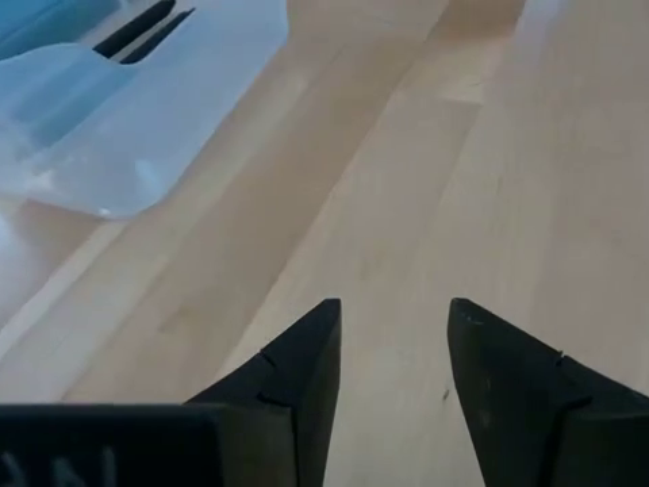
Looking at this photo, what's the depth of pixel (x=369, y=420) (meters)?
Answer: 0.138 m.
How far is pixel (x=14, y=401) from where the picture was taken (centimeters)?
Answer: 16.1 cm.
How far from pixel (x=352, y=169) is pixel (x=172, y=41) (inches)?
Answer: 3.7 in.
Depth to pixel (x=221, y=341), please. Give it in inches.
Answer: 6.4 in.
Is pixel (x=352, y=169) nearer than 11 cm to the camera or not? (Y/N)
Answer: N.
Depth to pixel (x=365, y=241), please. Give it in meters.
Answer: 0.180 m.
